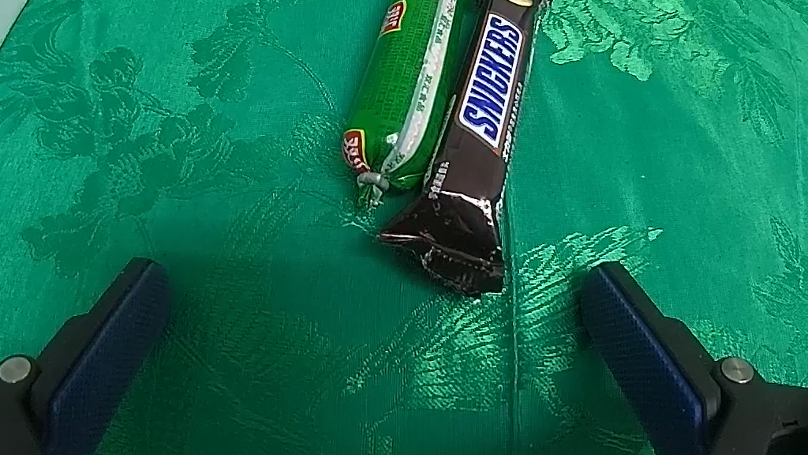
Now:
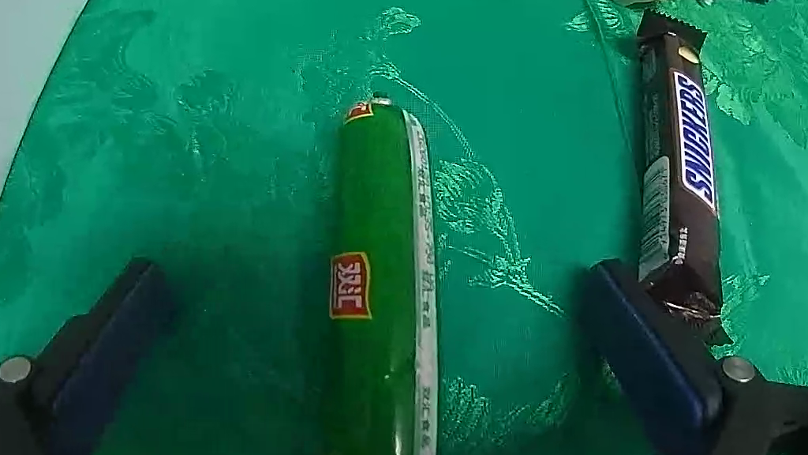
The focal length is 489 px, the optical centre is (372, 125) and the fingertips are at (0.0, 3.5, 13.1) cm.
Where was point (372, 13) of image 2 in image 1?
out of view
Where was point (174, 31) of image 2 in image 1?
[96, 17]
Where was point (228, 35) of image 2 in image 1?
[141, 17]
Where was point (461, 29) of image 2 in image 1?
[346, 1]
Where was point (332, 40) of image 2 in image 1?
[225, 15]
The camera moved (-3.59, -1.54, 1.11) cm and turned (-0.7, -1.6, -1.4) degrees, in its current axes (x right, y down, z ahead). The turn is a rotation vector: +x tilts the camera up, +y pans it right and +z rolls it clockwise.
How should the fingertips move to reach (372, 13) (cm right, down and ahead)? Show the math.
Same point in image 1: out of view, so can't triangulate
Estimated depth ~ 17.3 cm
Right of the camera = (x - centre x) * depth / focal length = (372 - 372) * 17.3 / 489 = 0.0 cm
Down from the camera = (y - centre y) * depth / focal length = (13 - 125) * 17.3 / 489 = -4.0 cm
Offset = (right, down, depth) - fingertips = (0.0, -4.0, 17.3) - (0.0, 3.5, 13.1) = (0.0, -7.5, 4.2) cm
If I closed now, would that point be between the fingertips? no
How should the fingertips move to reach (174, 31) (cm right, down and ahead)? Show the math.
Same point in image 1: (96, 17)
Lens distortion: too large to triangulate
Estimated depth ~ 17.0 cm
Right of the camera ~ -7.4 cm
Down from the camera ~ -3.5 cm
Offset = (right, down, depth) - fingertips = (-7.4, -3.5, 17.0) - (0.0, 3.5, 13.1) = (-7.4, -7.0, 3.9) cm
If I closed now, would that point be between the fingertips? no
